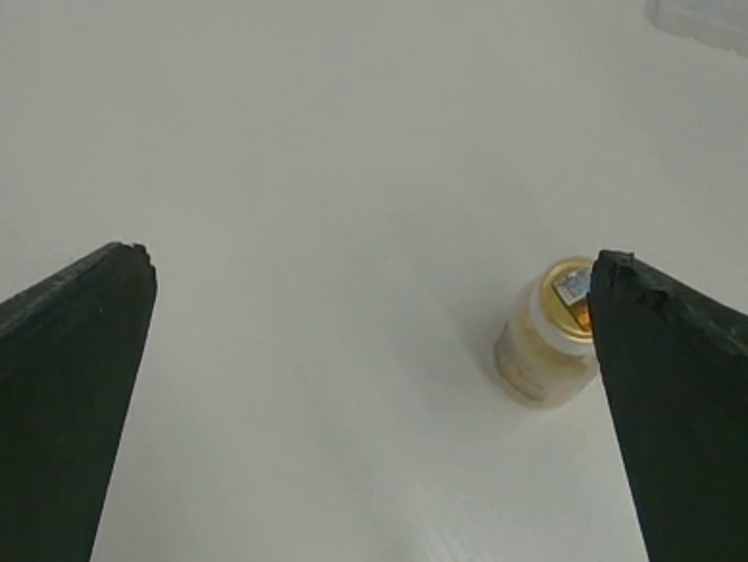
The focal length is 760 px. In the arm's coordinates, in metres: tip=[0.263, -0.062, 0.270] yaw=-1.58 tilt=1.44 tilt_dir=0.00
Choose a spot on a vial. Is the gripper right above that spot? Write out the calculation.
Vial: at (543, 349)
Spot straight below the gripper: (374, 489)
Offset right in the image ≈ 0.074 m
Offset up in the image ≈ 0.045 m
Image right, in the arm's axes = (cos(yaw), sin(yaw)) = (cos(-1.58), sin(-1.58)) = (-0.009, -1.000)
Image up, in the arm's axes = (-sin(yaw), cos(yaw)) = (1.000, -0.009)
Move = offset right × image right + offset up × image up = 0.074 × (-0.009, -1.000) + 0.045 × (1.000, -0.009) = (0.044, -0.074) m
Target = tip + move = (0.263, -0.062) + (0.044, -0.074) = (0.307, -0.136) m
Length of the move = √(0.044² + (-0.074)²) = 0.086 m
Lined up (within 0.02 m)? 0.086 ≥ 0.02, so no
